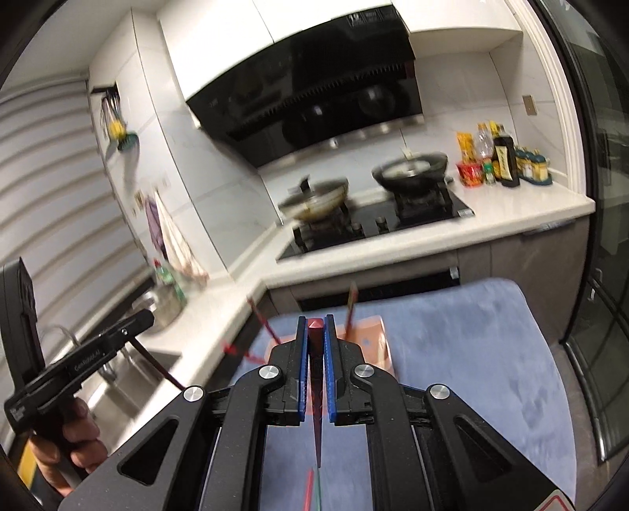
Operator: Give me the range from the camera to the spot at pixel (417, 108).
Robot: 852 millimetres
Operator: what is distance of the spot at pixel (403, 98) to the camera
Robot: 813 millimetres
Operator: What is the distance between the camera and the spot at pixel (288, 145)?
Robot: 1070 millimetres
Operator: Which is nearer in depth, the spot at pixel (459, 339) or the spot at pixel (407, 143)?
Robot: the spot at pixel (459, 339)
